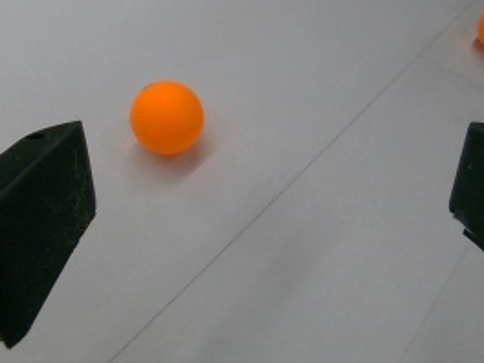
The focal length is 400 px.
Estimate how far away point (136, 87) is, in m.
0.26
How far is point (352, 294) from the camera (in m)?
0.19
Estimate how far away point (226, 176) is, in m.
0.22
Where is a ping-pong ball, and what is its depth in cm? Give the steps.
Pixel: (167, 112)
Edge pixels: (141, 91), (194, 144)
Size in pixels = sqrt((194 - 141)^2 + (144 - 91)^2) = 75 px
Actual size ≈ 3.9 cm
Distance from the camera = focal length * actual size / size in pixels = 400 * 3.9 / 75 = 20.8 cm
